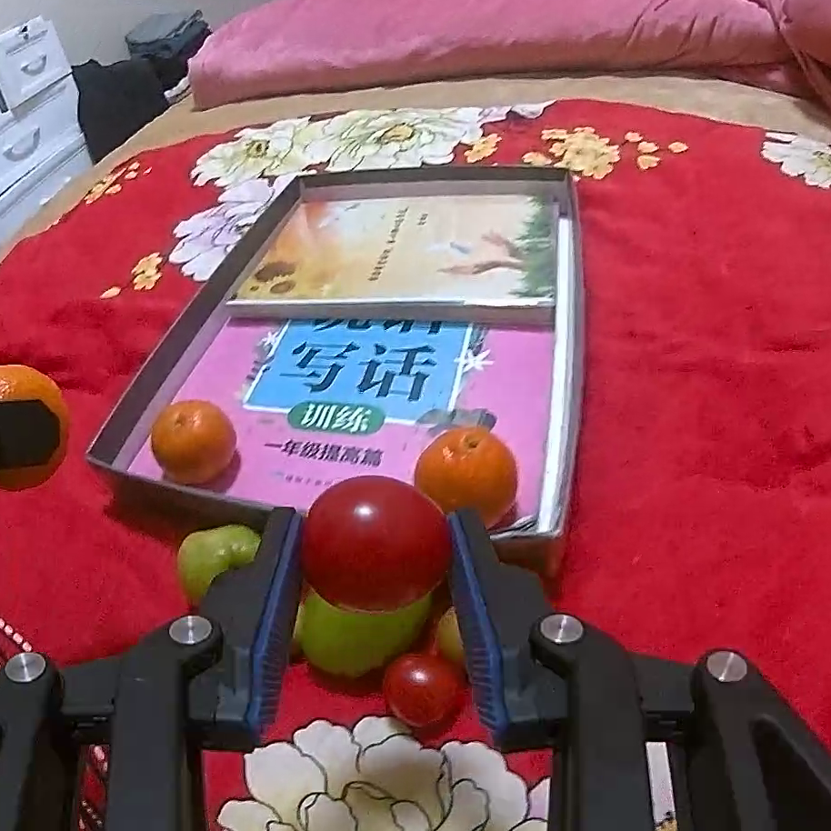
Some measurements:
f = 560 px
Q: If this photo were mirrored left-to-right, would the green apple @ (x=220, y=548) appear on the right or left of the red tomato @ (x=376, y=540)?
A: Right.
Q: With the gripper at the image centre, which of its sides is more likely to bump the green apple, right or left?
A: Left.
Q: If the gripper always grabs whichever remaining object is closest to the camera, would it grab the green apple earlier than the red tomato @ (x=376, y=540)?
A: No.
